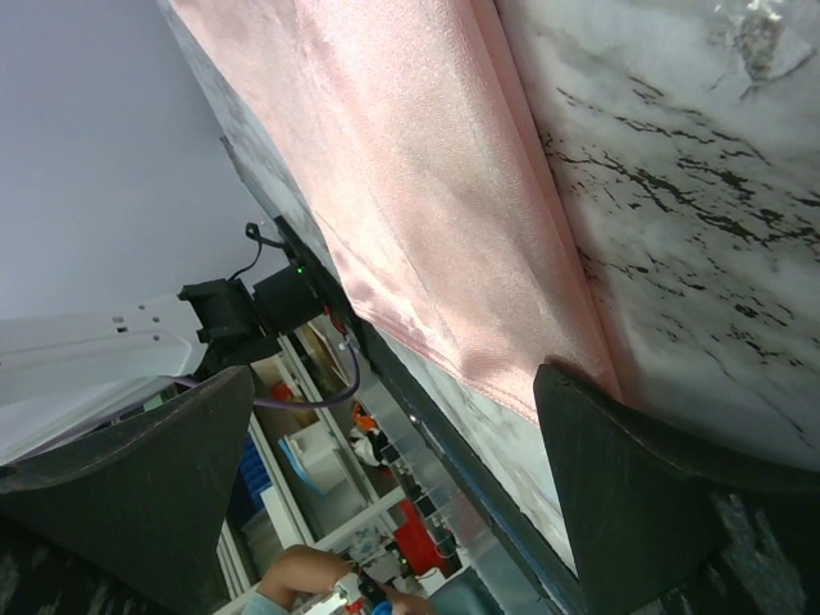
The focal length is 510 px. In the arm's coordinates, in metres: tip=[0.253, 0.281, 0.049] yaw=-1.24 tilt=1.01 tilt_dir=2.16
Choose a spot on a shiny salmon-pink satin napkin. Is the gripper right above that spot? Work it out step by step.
Shiny salmon-pink satin napkin: at (388, 101)
Where the gripper would land: (487, 317)
Error right in the picture ≈ -0.052 m
Error up in the picture ≈ 0.046 m
Picture right, in the arm's axes = (cos(yaw), sin(yaw)) = (cos(-1.24), sin(-1.24)) = (0.325, -0.946)
Picture up, in the arm's axes = (-sin(yaw), cos(yaw)) = (0.946, 0.325)
Move = error right · picture right + error up · picture up = -0.052 · (0.325, -0.946) + 0.046 · (0.946, 0.325) = (0.027, 0.064) m
New position = tip + move = (0.253, 0.281) + (0.027, 0.064) = (0.280, 0.345) m
Length of the move = √(0.027² + 0.064²) = 0.069 m
Lined up (within 0.02 m)? 0.069 ≥ 0.02, so no
